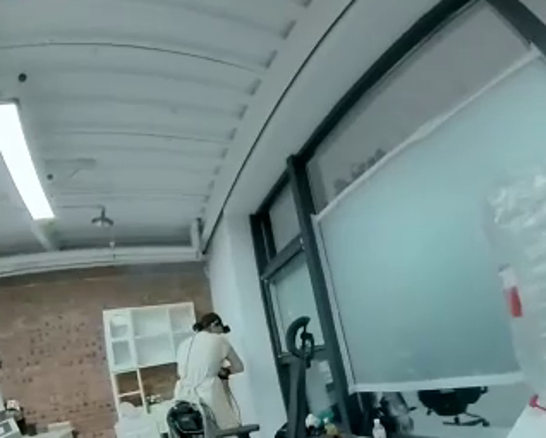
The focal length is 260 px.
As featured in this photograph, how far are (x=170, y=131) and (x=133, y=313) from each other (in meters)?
1.904

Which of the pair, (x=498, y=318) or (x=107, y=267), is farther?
(x=107, y=267)

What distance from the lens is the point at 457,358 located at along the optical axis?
2.701 ft

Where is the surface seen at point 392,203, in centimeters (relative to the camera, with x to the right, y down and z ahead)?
(62.2, -10.9, 132.4)

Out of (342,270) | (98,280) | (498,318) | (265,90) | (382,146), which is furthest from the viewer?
(98,280)

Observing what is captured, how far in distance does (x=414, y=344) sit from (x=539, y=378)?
0.909 meters

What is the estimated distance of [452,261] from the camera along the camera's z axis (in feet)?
3.134

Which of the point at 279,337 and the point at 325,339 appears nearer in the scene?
the point at 325,339

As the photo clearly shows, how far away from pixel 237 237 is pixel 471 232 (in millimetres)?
2221

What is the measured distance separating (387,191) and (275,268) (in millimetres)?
1272

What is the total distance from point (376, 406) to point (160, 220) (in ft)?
10.059

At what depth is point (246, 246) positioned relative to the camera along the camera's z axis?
2761 mm

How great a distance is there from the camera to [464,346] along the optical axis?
811 mm

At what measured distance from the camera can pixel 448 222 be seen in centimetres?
100.7

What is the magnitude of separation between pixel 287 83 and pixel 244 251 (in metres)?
1.597

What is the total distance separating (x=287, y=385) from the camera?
2.077 m

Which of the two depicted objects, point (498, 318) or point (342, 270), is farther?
point (342, 270)

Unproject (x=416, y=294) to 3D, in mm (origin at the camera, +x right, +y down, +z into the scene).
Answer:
(692, 337, 1094)

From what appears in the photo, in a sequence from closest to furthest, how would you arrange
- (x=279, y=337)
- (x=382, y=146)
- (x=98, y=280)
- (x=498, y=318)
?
(x=498, y=318)
(x=382, y=146)
(x=279, y=337)
(x=98, y=280)

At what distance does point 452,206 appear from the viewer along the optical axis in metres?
1.003

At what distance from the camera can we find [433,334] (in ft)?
3.166

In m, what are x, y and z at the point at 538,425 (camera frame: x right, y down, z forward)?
(0.460, 0.326, 0.200)

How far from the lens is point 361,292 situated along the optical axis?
1.445m
